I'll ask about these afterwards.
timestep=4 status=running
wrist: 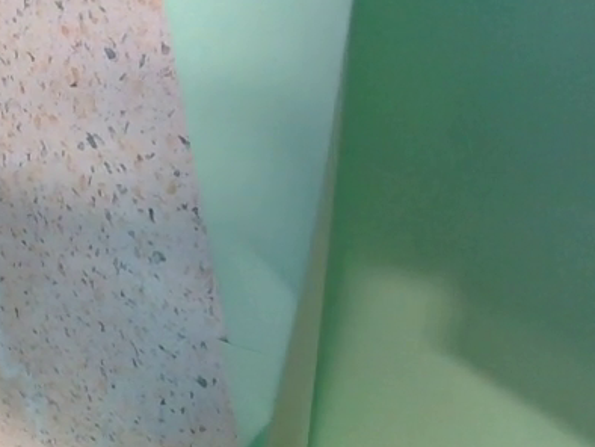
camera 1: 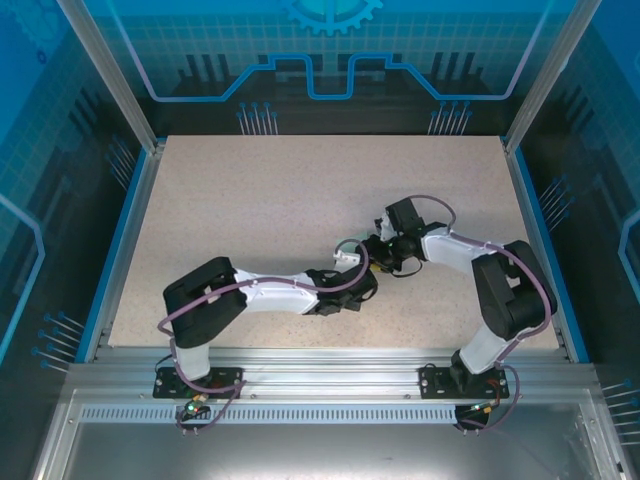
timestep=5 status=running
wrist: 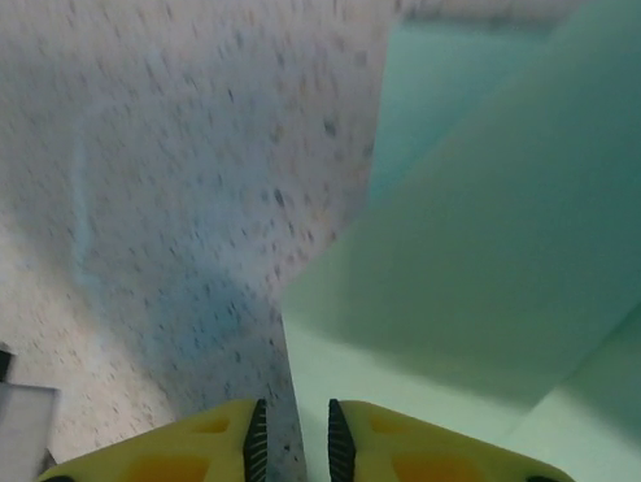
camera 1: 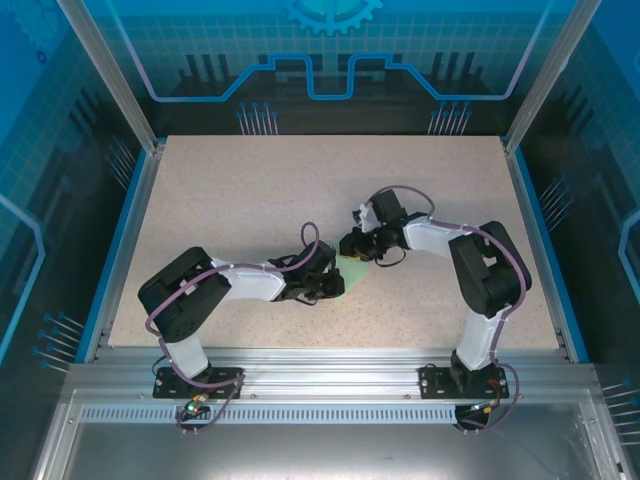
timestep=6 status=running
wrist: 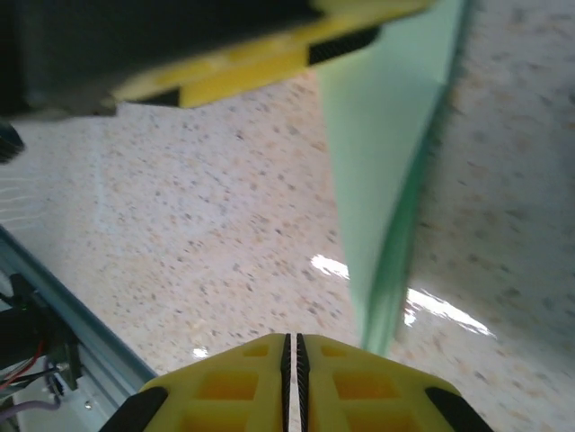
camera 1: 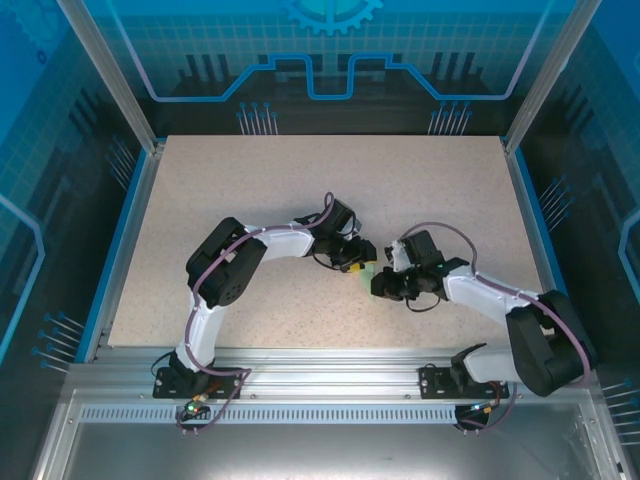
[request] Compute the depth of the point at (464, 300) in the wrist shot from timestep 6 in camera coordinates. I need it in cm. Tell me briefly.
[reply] 10 centimetres.
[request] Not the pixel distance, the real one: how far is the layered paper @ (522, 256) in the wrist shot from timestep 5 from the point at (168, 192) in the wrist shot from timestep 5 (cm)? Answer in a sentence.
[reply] They're about 13 centimetres apart.
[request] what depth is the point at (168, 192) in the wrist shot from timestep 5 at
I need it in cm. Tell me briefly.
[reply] Roughly 18 centimetres from the viewpoint.
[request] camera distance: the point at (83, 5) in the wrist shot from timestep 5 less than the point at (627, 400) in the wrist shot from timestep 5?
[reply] nope
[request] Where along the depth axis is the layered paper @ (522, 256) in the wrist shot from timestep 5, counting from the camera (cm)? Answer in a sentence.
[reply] Its depth is about 9 centimetres.
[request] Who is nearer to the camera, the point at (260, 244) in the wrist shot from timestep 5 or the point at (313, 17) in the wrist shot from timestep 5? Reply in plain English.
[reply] Closer: the point at (313, 17) in the wrist shot from timestep 5
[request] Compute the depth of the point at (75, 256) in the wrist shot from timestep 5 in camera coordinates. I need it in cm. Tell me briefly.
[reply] Close to 25 centimetres.
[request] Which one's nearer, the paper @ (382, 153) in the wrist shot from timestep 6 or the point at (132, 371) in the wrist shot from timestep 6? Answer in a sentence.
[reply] The paper @ (382, 153) in the wrist shot from timestep 6 is the nearer one.
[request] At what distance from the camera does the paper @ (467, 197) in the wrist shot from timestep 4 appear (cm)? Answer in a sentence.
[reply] It's roughly 10 centimetres from the lens.
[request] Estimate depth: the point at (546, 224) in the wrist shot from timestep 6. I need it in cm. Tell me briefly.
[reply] Somewhere near 9 centimetres.
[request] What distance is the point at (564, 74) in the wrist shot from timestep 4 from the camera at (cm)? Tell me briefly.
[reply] 9 centimetres or so.
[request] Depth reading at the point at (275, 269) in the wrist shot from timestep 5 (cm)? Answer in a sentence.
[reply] The depth is 15 centimetres.
